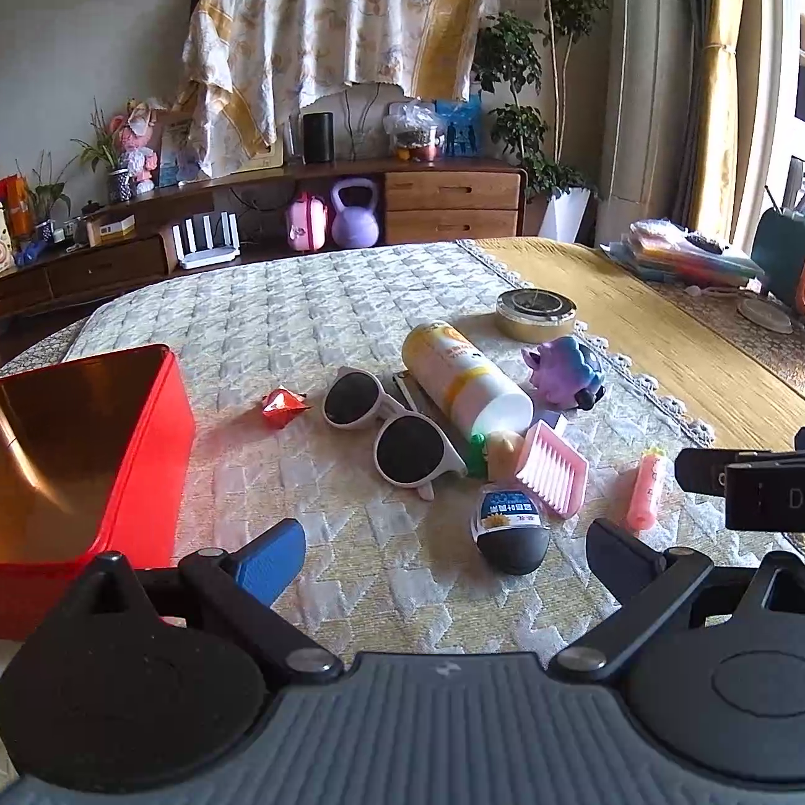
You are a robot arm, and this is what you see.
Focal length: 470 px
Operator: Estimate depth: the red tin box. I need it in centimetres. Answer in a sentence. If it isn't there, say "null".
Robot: It's roughly 26.1 cm from the lens.
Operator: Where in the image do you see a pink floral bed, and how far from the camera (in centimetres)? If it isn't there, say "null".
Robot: null
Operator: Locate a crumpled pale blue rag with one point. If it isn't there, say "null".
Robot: null
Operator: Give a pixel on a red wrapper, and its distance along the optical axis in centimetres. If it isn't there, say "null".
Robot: 283,406, 28.4 cm
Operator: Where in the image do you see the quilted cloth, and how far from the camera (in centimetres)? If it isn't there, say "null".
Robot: 303,309, 45.2 cm
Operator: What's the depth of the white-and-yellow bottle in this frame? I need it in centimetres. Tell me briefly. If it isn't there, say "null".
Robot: Roughly 27.6 cm from the viewpoint.
